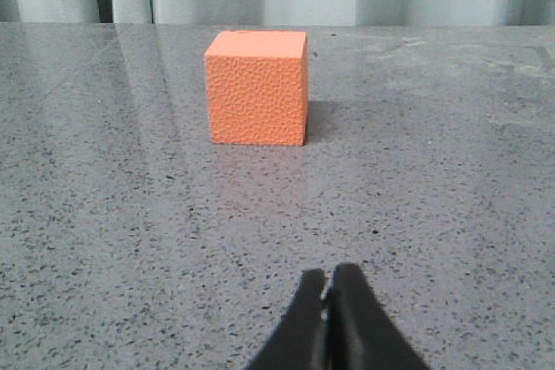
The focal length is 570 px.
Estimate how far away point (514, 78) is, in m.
0.491
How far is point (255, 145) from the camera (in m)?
0.368
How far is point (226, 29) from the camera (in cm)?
63.1
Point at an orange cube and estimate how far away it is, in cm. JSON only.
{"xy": [256, 69], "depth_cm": 34.4}
